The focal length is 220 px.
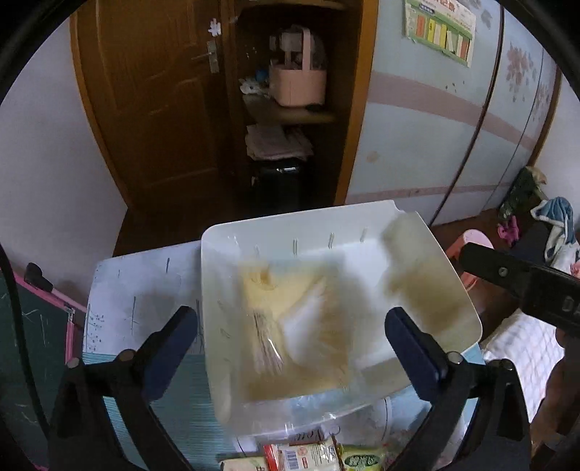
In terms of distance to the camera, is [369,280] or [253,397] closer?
[253,397]

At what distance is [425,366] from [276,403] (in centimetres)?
21.6

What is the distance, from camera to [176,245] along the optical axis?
374 millimetres

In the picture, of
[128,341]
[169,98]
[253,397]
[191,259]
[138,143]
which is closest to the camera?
[253,397]

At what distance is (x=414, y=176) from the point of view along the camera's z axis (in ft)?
3.000

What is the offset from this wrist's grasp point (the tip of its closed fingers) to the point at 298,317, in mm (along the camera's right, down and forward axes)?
(15, 65, 166)

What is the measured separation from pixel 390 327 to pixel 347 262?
0.848 ft

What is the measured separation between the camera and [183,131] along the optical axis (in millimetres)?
1070

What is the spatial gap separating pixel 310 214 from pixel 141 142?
51.05 inches

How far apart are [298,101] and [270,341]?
0.774 meters

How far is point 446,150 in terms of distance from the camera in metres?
0.813

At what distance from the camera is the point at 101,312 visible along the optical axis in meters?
0.279

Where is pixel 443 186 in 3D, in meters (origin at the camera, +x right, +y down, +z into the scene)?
(0.884, -0.341, 1.019)

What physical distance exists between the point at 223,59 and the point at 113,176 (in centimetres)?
100.7

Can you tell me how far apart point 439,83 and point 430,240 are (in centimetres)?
75.2

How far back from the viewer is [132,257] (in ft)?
1.161

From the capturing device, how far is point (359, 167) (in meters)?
0.806

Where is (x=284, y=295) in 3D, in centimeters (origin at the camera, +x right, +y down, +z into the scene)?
(-0.6, 7.2, 31.9)

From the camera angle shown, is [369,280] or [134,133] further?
[134,133]

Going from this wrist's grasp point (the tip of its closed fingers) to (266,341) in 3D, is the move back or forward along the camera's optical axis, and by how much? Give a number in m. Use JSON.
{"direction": "forward", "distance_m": 0.142}

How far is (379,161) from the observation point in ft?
2.625

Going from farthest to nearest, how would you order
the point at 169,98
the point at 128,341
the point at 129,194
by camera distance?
1. the point at 129,194
2. the point at 169,98
3. the point at 128,341

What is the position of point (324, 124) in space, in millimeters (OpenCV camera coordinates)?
(144, -478, 777)

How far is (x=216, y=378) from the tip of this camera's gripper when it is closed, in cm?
12.3

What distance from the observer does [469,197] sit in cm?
118.6

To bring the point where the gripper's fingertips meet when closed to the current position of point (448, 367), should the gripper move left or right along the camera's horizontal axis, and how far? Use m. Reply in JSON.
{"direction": "right", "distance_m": 0.059}

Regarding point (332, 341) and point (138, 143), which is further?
point (138, 143)
